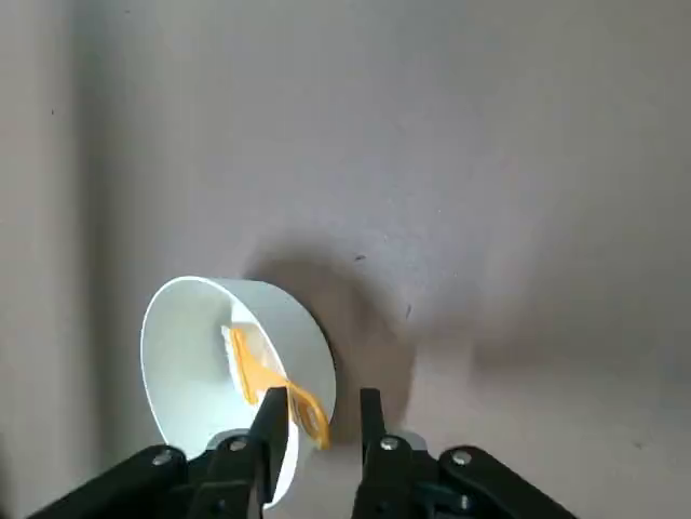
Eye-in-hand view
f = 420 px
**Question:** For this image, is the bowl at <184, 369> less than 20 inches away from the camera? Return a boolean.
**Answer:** True

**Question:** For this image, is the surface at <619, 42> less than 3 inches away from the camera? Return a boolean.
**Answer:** False

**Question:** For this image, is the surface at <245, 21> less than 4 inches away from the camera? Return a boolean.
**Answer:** False

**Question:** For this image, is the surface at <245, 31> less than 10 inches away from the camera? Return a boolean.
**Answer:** True

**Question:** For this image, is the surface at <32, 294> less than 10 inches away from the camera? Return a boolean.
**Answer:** False

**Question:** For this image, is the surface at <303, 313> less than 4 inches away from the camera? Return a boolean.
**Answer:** False

